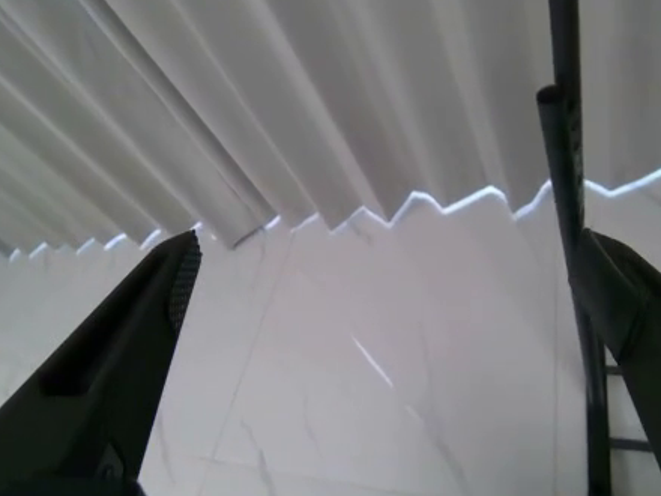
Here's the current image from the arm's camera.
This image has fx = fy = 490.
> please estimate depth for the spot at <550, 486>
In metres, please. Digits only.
0.85
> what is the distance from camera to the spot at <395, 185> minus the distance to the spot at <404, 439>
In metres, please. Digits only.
0.36
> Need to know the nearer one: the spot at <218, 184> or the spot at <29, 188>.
spot at <218, 184>
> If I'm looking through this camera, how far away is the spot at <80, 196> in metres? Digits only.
1.74
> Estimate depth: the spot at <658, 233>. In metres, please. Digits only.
1.04
